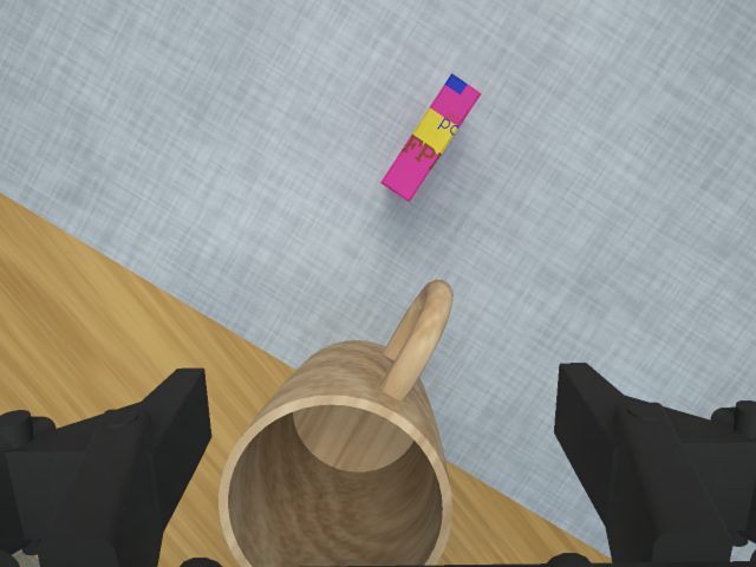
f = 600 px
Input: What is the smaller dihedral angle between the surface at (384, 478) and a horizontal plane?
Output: 85 deg
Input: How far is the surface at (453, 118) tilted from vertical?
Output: 89 deg
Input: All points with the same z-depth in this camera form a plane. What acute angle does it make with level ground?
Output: 9 deg
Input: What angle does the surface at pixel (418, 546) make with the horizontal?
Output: 89 deg
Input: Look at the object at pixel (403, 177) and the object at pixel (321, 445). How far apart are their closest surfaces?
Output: 0.031 meters
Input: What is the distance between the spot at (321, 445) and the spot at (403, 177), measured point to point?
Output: 0.143 meters
